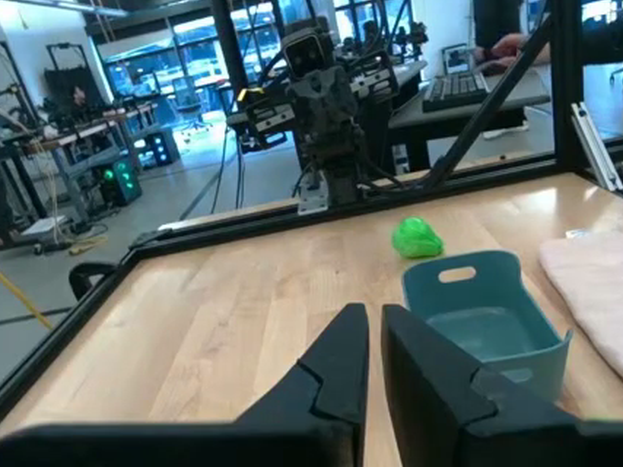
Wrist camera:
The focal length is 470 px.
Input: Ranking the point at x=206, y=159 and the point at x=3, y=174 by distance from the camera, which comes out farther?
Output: The point at x=206, y=159
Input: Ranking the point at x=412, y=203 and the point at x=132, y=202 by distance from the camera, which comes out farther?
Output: The point at x=132, y=202
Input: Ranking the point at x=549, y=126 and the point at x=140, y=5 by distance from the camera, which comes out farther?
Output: The point at x=140, y=5
